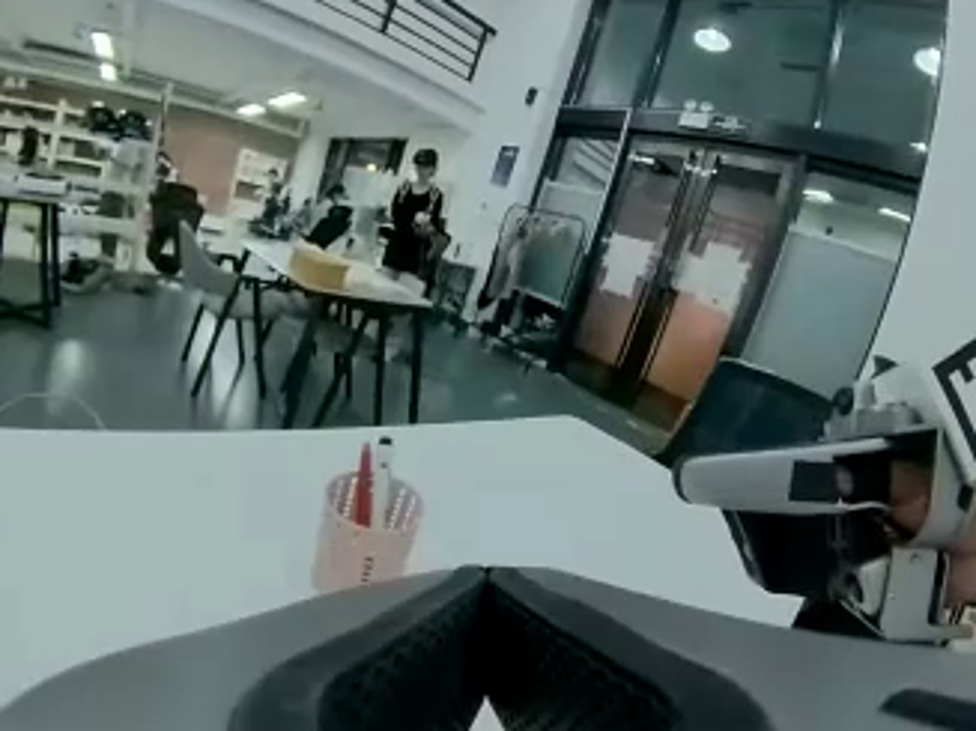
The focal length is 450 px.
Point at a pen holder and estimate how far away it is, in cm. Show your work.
Pixel: (353, 553)
Edges: (321, 530), (413, 542)
Apparent size = √((413 − 321)² + (542 − 530)²) = 93 px
Real size ≈ 7.6 cm
Distance from the camera = focal length × real size ÷ apparent size = 450 × 7.6 ÷ 93 = 36.8 cm
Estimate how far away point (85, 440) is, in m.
0.420
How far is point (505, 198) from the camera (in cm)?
484.4
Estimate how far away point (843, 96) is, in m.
2.823
